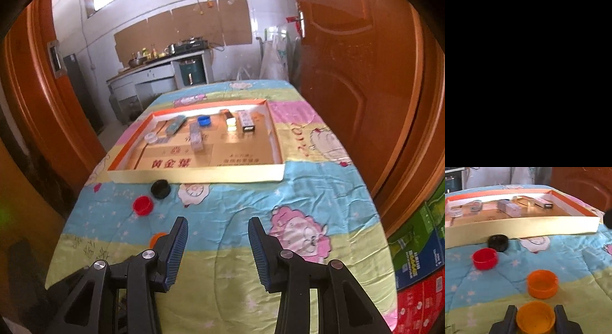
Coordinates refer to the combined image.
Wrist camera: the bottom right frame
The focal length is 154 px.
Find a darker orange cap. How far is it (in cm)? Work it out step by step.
Pixel: (543, 284)
Endpoints: (527, 284), (558, 284)
Size in pixels = 558 - 527 = 31 px
Real size ≈ 3.0 cm
Distance = focal length * real size / size in pixels = 154 * 3.0 / 31 = 14.9 cm
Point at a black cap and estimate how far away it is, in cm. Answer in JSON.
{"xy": [499, 243], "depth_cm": 19.7}
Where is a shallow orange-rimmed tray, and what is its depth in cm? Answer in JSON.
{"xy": [513, 235], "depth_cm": 22.1}
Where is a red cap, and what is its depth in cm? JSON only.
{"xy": [485, 259], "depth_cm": 17.8}
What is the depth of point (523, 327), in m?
0.11
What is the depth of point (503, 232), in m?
0.21
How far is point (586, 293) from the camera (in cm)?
15.3
